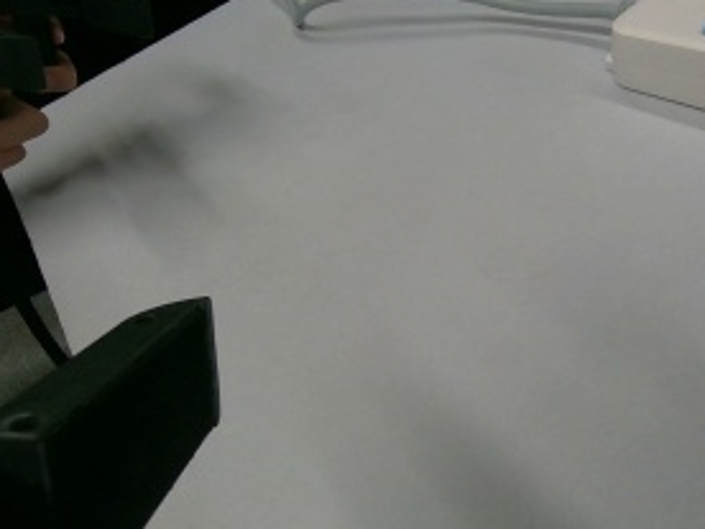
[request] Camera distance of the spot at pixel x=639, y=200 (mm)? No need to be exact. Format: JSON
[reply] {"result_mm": 200}
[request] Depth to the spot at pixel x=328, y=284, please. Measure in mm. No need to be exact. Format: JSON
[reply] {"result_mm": 238}
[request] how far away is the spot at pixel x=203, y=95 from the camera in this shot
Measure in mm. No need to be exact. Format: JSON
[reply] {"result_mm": 423}
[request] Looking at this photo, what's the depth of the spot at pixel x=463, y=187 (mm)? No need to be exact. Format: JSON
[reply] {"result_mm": 245}
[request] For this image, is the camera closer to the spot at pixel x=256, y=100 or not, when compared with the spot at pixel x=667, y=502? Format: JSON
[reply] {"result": false}
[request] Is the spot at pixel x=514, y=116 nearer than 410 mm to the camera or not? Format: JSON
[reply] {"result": true}
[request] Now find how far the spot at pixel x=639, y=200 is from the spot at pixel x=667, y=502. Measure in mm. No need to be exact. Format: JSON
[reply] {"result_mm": 113}
